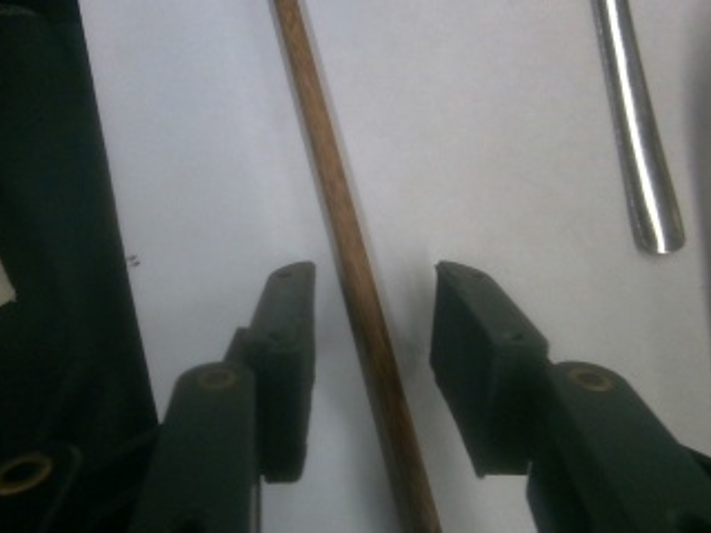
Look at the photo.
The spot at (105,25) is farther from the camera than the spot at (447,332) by 0.03 m.
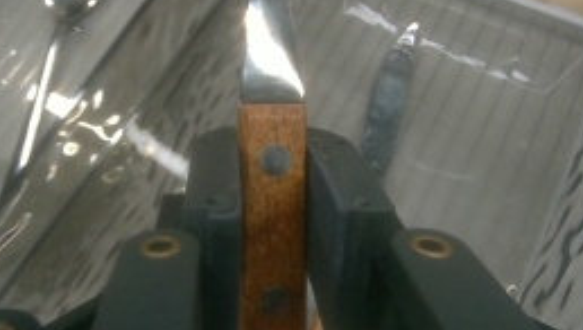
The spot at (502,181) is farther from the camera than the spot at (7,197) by 0.09 m.
